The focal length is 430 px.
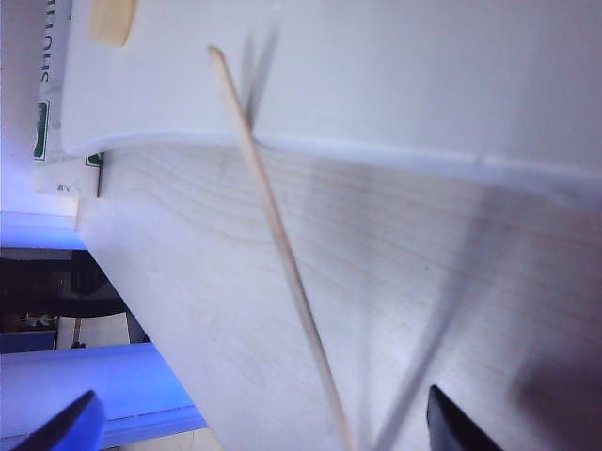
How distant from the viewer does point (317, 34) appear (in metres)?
0.085

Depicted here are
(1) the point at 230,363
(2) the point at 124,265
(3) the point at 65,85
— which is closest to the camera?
(1) the point at 230,363

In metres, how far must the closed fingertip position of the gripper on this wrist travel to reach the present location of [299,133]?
0.057

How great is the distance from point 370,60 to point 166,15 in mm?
129

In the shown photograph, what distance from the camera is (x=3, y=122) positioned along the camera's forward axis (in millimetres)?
522

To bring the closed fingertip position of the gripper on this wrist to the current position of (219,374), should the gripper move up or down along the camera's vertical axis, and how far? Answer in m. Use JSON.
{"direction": "down", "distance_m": 0.046}

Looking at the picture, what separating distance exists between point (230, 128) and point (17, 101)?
1.780ft

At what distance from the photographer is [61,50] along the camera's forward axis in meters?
0.446

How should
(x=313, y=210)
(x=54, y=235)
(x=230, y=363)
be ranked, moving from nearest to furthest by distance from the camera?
(x=313, y=210) → (x=230, y=363) → (x=54, y=235)

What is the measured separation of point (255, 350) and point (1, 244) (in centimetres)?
54.0

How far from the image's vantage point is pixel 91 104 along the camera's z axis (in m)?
0.278

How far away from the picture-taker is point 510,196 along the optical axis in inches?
4.20

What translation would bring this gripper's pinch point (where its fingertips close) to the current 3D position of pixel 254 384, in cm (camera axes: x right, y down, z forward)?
(-1.6, 4.0, 10.9)

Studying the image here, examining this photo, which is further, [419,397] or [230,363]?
[230,363]

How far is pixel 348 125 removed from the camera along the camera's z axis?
75 mm

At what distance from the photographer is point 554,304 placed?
0.317 feet

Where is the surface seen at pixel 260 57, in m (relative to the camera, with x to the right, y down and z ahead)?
(-0.011, -0.041, 0.104)

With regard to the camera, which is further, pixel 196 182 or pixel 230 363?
pixel 196 182

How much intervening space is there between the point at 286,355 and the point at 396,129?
13.7cm

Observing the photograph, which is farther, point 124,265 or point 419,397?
point 124,265

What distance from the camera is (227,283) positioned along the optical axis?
0.236m

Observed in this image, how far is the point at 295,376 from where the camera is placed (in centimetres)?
17.8

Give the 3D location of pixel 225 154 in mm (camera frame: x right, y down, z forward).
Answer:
(-47, -40, 248)

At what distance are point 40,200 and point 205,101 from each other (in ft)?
1.767

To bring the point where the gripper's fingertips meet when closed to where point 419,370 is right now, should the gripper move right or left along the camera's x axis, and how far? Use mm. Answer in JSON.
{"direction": "right", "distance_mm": 42}

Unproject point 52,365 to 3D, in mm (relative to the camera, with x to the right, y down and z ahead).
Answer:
(-366, 204, 618)

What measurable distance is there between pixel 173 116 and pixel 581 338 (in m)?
0.139
